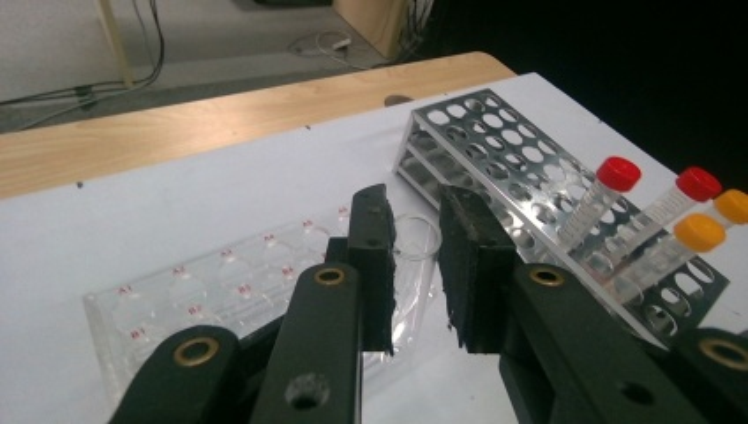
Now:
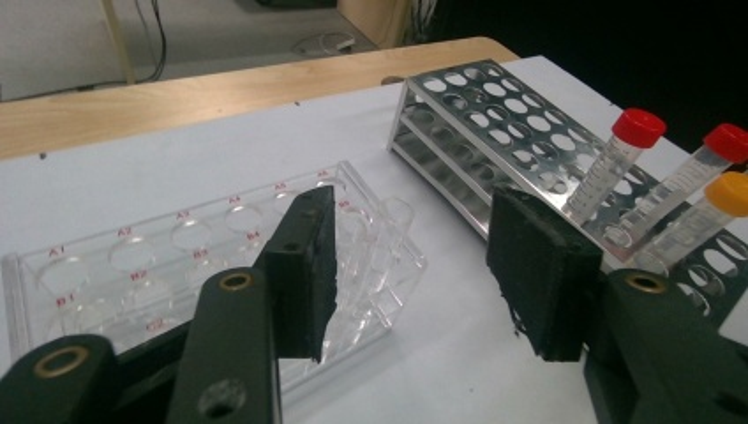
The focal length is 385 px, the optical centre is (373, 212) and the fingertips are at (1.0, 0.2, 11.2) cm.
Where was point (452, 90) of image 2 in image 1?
[453, 123]
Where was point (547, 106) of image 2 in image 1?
[541, 136]
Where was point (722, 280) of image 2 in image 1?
[688, 301]
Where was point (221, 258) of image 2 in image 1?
[261, 292]
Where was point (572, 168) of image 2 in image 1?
[562, 199]
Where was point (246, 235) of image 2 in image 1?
[281, 270]
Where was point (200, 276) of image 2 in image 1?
[246, 308]
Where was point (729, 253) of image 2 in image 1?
[697, 276]
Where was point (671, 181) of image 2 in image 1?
[649, 212]
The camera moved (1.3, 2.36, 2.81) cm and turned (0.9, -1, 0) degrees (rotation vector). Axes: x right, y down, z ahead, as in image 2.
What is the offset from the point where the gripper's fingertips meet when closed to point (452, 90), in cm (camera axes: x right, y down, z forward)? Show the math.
Match in image 1: (453, 123)
Lens distortion: small
Corrected for the turn = (453, 123) rotated by (-0.9, 1, 0) degrees = (460, 129)
Shift in y = 129 − 90 = 39 px
Pixels from centre = 129 − 212 = -83 px
Depth = (focal length × move down − pixels from centre × move ahead) / shift = (385 × 2.36 − (-83) × 2.81) / 39 = (908.6 − (-233.23)) / 39 = 1141.83 / 39 = 29.3 cm
Right of the camera = (x − centre x) × depth / focal length = (452 − 373) × 29.3 / 385 = 6.0 cm
Down from the camera = (y − centre y) × depth / focal length = (90 − 212) × 29.3 / 385 = -9.3 cm
Offset = (right, down, depth) − fingertips = (6.0, -9.3, 29.3) − (1.0, 0.2, 11.2) = (5.0, -9.5, 18.1) cm
Between the fingers? no
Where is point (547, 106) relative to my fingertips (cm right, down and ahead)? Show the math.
Match in image 1: (541, 136)
Lens distortion: small
Corrected for the turn = (541, 136) rotated by (-0.9, 1, 0) degrees = (549, 142)
Shift in y = 142 − 106 = 36 px
Pixels from centre = 142 − 212 = -70 px
Depth = (focal length × move down − pixels from centre × move ahead) / shift = (385 × 2.36 − (-70) × 2.81) / 36 = (908.6 − (-196.7)) / 36 = 1105.3 / 36 = 30.7 cm
Right of the camera = (x − centre x) × depth / focal length = (547 − 373) × 30.7 / 385 = 13.9 cm
Down from the camera = (y − centre y) × depth / focal length = (106 − 212) × 30.7 / 385 = -8.5 cm
Offset = (right, down, depth) − fingertips = (13.9, -8.5, 30.7) − (1.0, 0.2, 11.2) = (12.9, -8.7, 19.5) cm
Between the fingers? no
